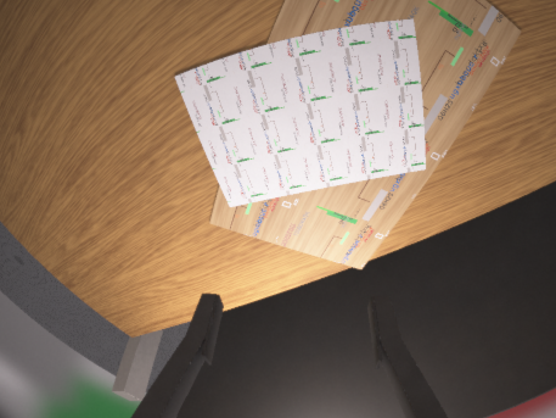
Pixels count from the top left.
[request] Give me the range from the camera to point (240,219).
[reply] The depth is 470 mm.
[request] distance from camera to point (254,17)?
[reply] Roughly 298 mm.
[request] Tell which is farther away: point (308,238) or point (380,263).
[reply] Point (380,263) is farther.
